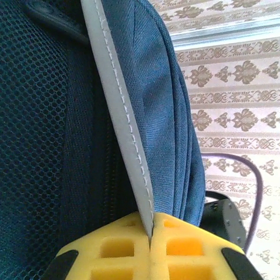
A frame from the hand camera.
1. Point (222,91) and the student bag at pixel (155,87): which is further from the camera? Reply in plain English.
The more distant is point (222,91).
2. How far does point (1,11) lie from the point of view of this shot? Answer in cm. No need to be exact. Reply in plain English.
Estimated at 8 centimetres.
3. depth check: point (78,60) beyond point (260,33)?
no
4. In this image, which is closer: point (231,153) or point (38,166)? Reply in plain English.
Point (38,166) is nearer.
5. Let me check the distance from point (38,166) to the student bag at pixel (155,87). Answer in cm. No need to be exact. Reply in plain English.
Somewhere around 7 centimetres.
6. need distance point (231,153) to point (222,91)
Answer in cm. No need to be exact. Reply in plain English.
~20 centimetres
